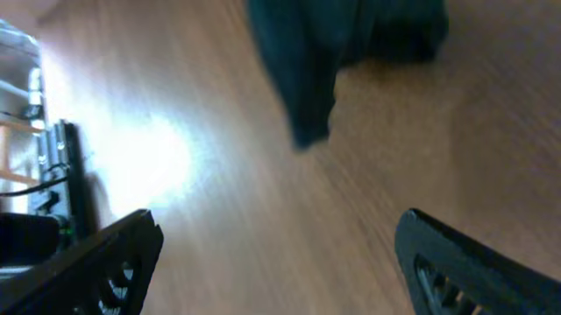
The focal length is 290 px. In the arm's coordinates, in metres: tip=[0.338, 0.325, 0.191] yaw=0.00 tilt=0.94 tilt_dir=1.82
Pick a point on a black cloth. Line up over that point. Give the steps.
Black cloth: pixel (379, 29)
Spot straight below the gripper: (346, 287)
Error right in the image: about 0.067 m
Error up in the image: about 0.250 m
Image right, in the arm's axes = (cos(yaw), sin(yaw)) = (cos(0.00), sin(0.00)) = (1.000, 0.000)
Image up, in the arm's axes = (-sin(yaw), cos(yaw)) = (0.000, 1.000)
Move = error right * image right + error up * image up = 0.067 * (1.000, 0.000) + 0.250 * (0.000, 1.000) = (0.067, 0.250) m
Target = tip + move = (0.338, 0.325) + (0.067, 0.250) = (0.405, 0.575) m
Length of the move = sqrt(0.067^2 + 0.250^2) = 0.259 m
Lined up before moving (within 0.02 m)? 0.259 >= 0.02, so no
